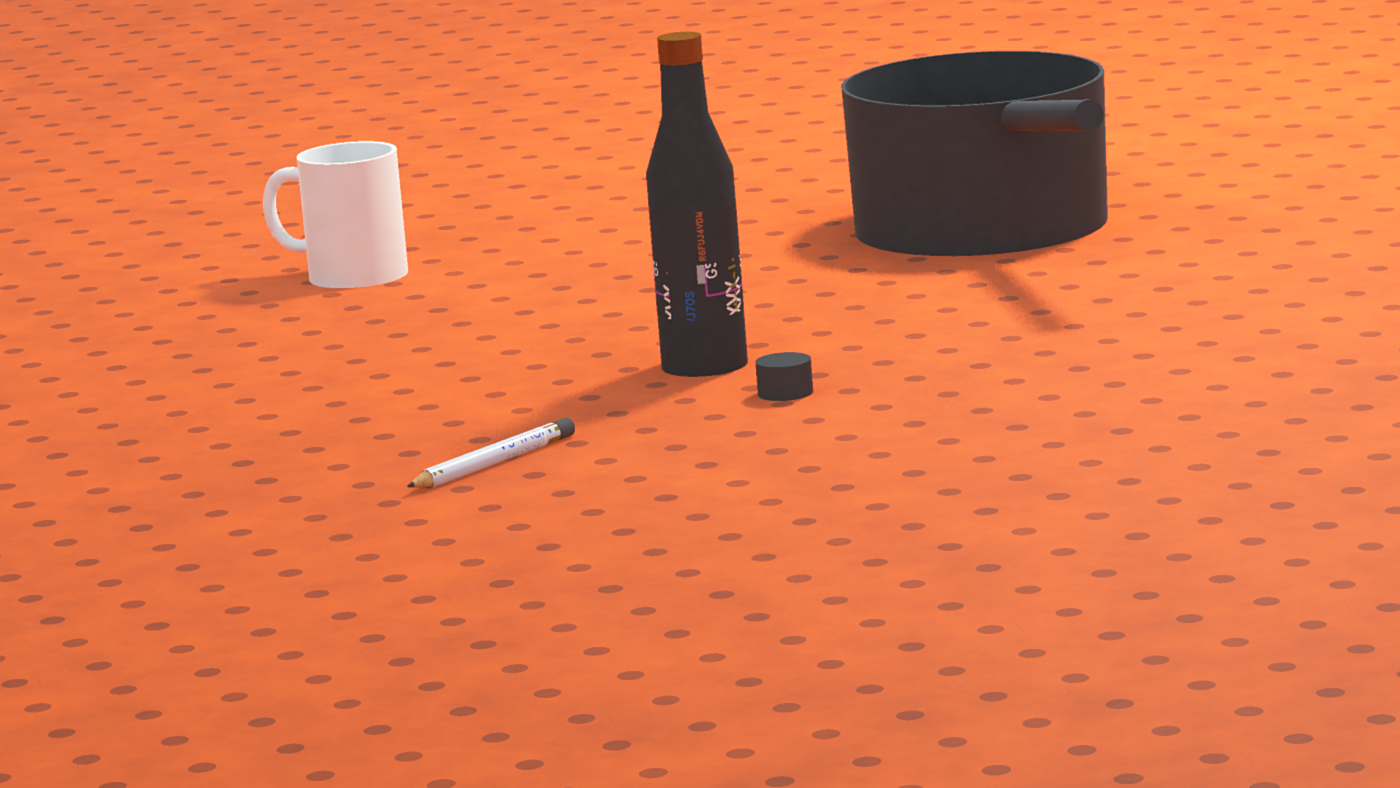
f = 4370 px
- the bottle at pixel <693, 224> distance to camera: 10 feet
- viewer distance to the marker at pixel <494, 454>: 9 feet
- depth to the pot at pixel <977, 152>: 11 feet
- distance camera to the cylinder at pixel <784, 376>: 10 feet
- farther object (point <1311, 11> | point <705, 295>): point <1311, 11>
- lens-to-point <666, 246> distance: 10 feet
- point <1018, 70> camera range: 11 feet
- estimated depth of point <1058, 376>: 10 feet
